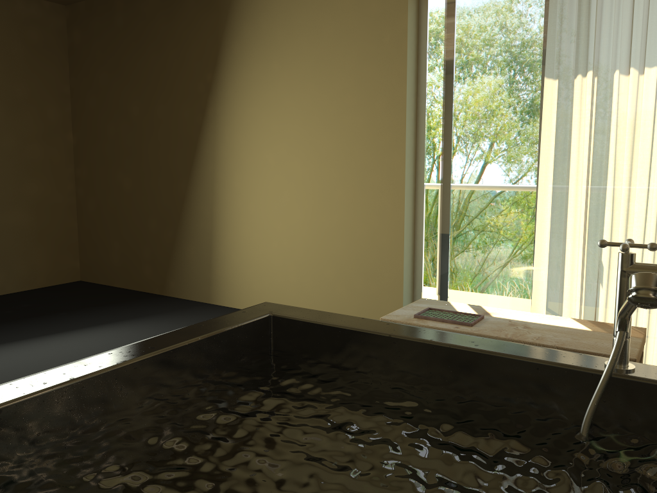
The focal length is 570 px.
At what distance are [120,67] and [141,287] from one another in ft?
6.54

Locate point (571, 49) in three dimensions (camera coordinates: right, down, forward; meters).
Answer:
(1.30, -1.00, 3.04)

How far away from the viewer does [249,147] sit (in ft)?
14.3

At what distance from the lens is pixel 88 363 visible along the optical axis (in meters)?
1.13

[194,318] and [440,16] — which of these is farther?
[194,318]

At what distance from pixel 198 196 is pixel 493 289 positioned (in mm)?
2486

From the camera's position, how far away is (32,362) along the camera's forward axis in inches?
132

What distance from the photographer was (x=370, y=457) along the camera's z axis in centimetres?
99

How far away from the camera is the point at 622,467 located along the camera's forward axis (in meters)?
0.96

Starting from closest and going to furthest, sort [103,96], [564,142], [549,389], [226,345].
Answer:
[549,389], [226,345], [564,142], [103,96]

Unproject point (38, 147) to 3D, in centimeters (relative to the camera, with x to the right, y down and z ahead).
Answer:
(-269, -84, 528)

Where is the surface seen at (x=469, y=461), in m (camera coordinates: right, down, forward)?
(0.24, 0.38, 0.96)

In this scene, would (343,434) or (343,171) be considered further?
(343,171)

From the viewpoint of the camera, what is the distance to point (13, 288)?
5.17 meters

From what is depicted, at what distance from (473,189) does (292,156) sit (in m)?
1.32

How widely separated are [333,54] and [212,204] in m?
1.58

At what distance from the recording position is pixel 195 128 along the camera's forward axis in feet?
15.3

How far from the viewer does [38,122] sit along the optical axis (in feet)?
17.3

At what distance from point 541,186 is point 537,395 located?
2.26 m

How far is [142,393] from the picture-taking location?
46.1 inches

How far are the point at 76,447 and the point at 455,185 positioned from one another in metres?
3.03

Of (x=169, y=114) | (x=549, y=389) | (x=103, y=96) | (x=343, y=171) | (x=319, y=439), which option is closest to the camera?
(x=319, y=439)

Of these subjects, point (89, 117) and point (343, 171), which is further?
point (89, 117)
